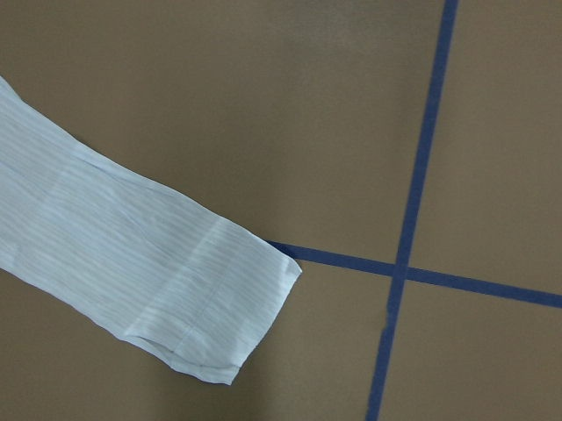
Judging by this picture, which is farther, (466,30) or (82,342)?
(82,342)

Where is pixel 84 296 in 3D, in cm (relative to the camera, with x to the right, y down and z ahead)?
(-15.6, 6.9, 32.0)

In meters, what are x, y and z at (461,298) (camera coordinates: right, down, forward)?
(0.137, 0.068, 0.310)

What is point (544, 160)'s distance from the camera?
303 millimetres

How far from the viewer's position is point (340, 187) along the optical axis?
12.23 inches

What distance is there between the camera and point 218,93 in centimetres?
31.3

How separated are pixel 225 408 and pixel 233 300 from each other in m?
0.09

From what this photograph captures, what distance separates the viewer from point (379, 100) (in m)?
0.31

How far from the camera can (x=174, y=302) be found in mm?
316

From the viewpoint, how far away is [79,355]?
0.33 metres

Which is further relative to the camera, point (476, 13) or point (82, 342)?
point (82, 342)

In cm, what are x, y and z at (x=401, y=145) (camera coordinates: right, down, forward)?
(9.1, -4.9, 30.8)

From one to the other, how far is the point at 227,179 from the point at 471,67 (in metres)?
0.20

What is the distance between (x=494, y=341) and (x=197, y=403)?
0.775 ft

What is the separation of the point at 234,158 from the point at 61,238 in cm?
15.1

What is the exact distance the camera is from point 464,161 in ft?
1.00

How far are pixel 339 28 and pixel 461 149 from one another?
0.13 m

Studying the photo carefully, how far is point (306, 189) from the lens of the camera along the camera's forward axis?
0.31 meters

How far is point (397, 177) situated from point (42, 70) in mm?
289

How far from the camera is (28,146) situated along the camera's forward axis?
32.0cm
